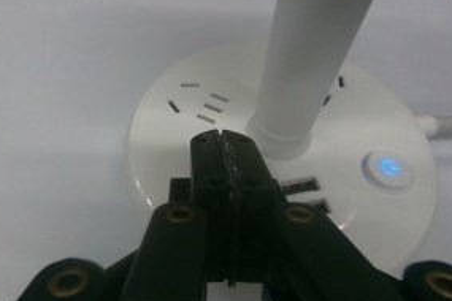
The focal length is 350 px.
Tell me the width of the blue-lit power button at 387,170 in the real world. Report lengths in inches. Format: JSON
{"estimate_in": 0.7}

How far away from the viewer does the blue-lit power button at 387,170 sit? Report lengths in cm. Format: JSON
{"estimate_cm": 12.3}

